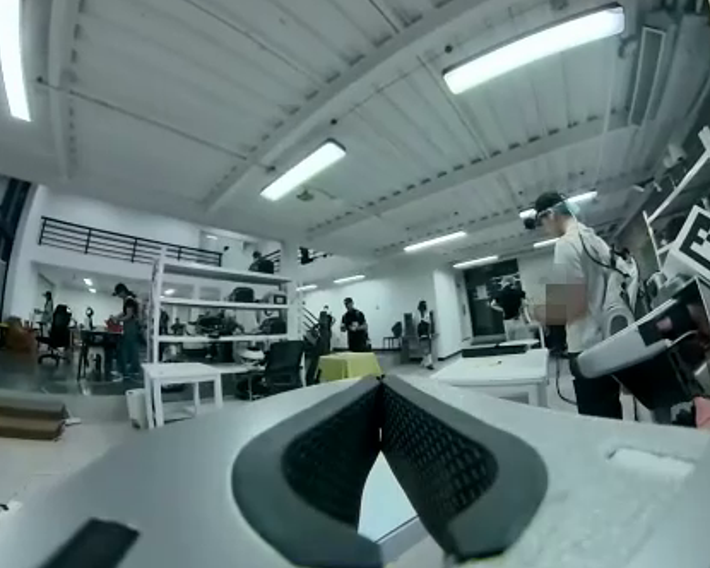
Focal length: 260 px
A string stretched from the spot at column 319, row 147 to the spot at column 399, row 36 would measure 1.2 m.
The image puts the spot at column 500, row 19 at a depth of 1.1 m.
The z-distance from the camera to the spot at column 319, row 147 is 2.2 m.
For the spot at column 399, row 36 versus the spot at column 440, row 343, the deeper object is the spot at column 440, row 343.
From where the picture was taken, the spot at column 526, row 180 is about 3.4 m away.
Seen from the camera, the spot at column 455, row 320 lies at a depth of 6.2 m.
